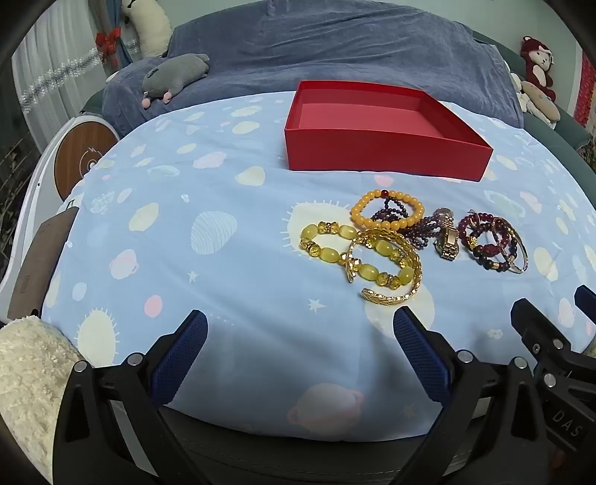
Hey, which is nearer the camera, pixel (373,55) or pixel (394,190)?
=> Pixel (394,190).
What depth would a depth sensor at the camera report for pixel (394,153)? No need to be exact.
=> 206 mm.
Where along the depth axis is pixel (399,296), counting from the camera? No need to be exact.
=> 140 mm.
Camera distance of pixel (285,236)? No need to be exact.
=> 182 mm.
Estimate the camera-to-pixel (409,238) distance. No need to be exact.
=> 169 mm.
